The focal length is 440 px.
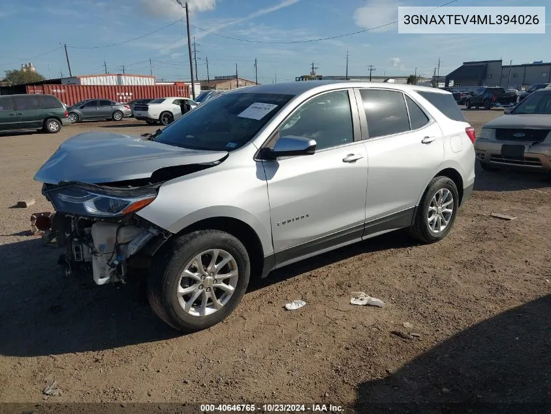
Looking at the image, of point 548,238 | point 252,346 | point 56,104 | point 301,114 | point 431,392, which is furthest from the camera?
point 56,104

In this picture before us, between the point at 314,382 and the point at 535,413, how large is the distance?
124cm

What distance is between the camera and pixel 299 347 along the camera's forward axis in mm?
3094

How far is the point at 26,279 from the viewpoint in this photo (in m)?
4.07

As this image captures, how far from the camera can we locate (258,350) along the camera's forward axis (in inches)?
121

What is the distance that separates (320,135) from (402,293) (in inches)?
62.2

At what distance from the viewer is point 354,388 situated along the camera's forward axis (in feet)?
8.76

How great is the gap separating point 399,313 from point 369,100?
205 cm

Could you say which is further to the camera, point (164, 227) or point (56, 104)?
point (56, 104)

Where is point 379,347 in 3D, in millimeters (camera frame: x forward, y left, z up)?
(3087, -738, -995)

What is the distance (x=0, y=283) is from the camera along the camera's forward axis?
3.99 m

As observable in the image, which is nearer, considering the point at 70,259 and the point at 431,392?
the point at 431,392

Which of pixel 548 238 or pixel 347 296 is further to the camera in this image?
pixel 548 238

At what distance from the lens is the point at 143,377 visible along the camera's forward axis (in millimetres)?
2802

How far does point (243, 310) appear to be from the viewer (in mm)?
3625

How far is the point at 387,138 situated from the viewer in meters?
4.31

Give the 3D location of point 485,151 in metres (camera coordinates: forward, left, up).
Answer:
(8.55, -4.12, 1.09)

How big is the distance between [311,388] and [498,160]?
7.27m

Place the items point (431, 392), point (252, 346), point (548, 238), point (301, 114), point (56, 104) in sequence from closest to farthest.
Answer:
point (431, 392), point (252, 346), point (301, 114), point (548, 238), point (56, 104)

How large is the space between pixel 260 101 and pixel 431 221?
242 cm

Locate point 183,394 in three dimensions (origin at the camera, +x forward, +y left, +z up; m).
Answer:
(2.64, 0.56, -1.14)

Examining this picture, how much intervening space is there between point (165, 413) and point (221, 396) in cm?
33

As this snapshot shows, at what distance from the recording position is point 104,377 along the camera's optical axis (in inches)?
110
